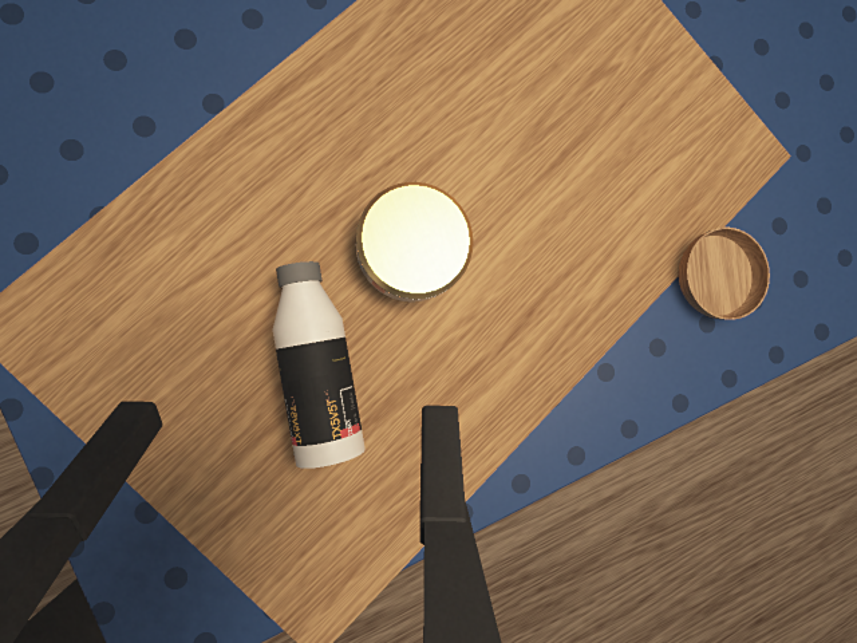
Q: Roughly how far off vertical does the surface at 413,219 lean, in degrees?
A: 90 degrees
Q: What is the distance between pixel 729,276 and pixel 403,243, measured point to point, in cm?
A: 28.9 centimeters
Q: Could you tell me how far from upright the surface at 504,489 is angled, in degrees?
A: 90 degrees
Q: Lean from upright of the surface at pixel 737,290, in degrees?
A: 90 degrees
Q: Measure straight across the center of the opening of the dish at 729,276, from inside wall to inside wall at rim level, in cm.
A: 7.5 centimeters
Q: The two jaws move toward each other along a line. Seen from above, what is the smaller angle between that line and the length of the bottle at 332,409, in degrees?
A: 79 degrees
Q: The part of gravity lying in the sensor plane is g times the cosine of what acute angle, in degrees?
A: 81 degrees
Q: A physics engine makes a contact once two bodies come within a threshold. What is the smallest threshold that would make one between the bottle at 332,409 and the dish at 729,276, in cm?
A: 28.1 centimeters
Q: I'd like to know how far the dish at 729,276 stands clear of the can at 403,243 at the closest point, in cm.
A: 18.5 centimeters
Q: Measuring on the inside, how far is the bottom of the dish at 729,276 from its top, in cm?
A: 1.4 centimeters
